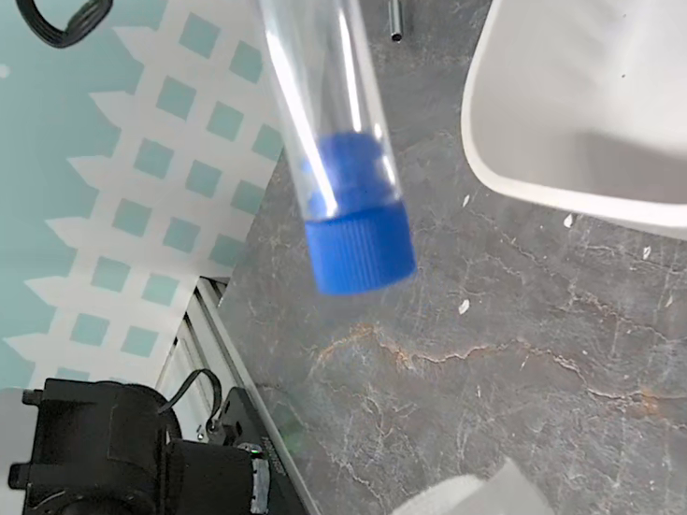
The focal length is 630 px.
**Question:** distance from camera to the spot at pixel (171, 124)?
**Answer:** 67.0 centimeters

**Question:** How far does the spot at pixel (265, 513) sit from the spot at pixel (278, 388)?
**Answer:** 9.2 centimeters

**Question:** How far is the spot at pixel (489, 321) from the spot at pixel (272, 406)?
**Answer:** 23.2 centimeters

**Question:** How far does the camera sit from the spot at pixel (677, 289)?
**Answer:** 22.1 centimeters

**Question:** In this picture, how far from the camera is the spot at pixel (265, 513)?
**Answer:** 42.5 centimeters

**Question:** The spot at pixel (489, 321) and the spot at pixel (272, 406): which of them is farther from the lens?
**Answer:** the spot at pixel (272, 406)

**Question:** Answer this for the image: the spot at pixel (39, 472) closer to the camera than the spot at pixel (278, 388)?
**Answer:** yep

**Question:** Roughly how far is the spot at pixel (171, 124) from the spot at pixel (677, 289) in the actual scene?
**Answer:** 55.0 centimeters

